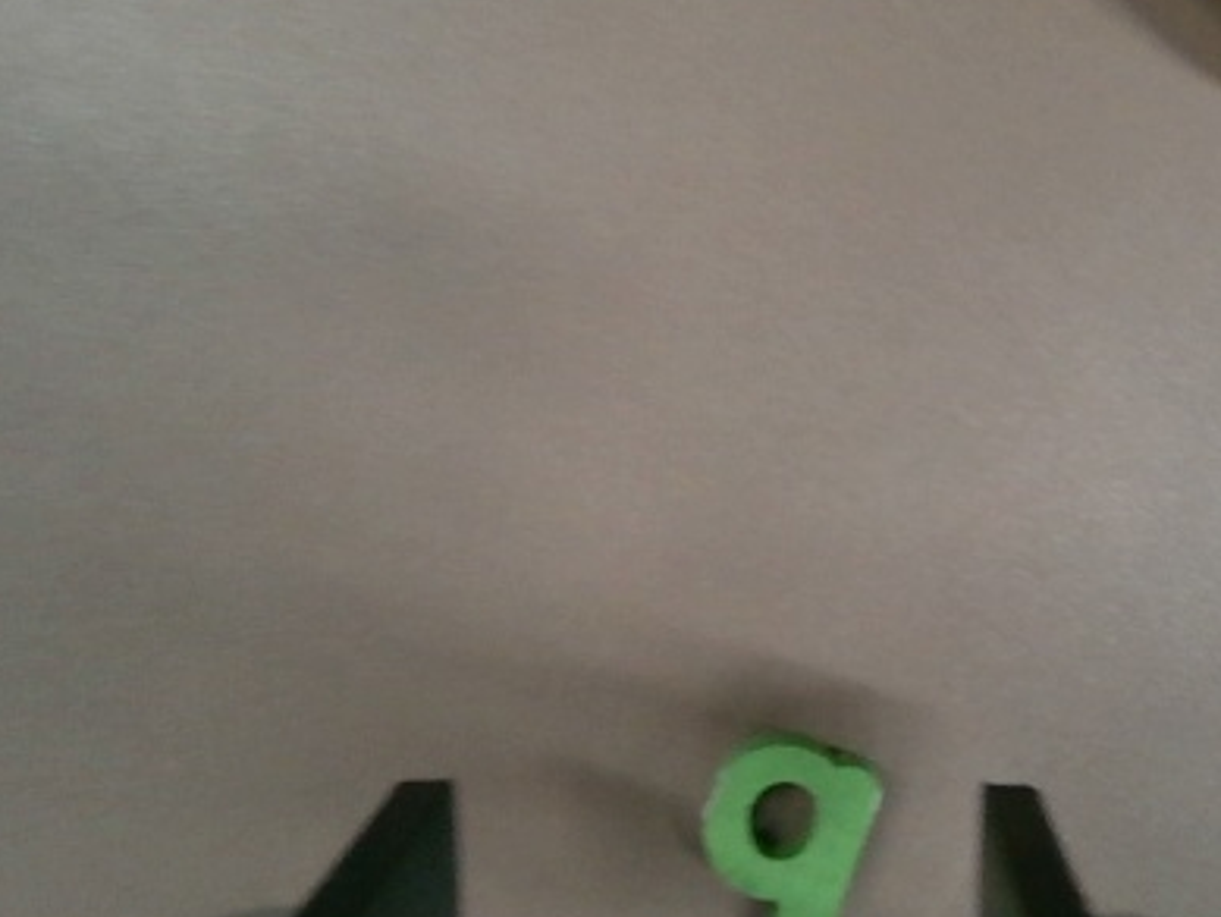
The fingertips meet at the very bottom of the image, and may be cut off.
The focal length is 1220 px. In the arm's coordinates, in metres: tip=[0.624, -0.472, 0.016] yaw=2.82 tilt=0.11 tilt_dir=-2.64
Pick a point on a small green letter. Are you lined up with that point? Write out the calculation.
Small green letter: at (792, 874)
Going straight down, the gripper lands at: (714, 843)
Gap right in the picture ≈ 0.011 m
Gap up in the picture ≈ -0.005 m
Picture right, in the arm's axes = (cos(yaw), sin(yaw)) = (cos(2.82), sin(2.82)) = (-0.949, 0.316)
Picture up, in the arm's axes = (-sin(yaw), cos(yaw)) = (-0.316, -0.949)
Move = gap right × picture right + gap up × picture up = 0.011 × (-0.949, 0.316) + (-0.005) × (-0.316, -0.949) = (-0.009, 0.008) m
Goal = tip + move = (0.624, -0.472) + (-0.009, 0.008) = (0.615, -0.464) m
Distance to move = √((-0.009)² + 0.008²) = 0.012 m
Lined up (within 0.02 m)? 0.012 < 0.02, so yes
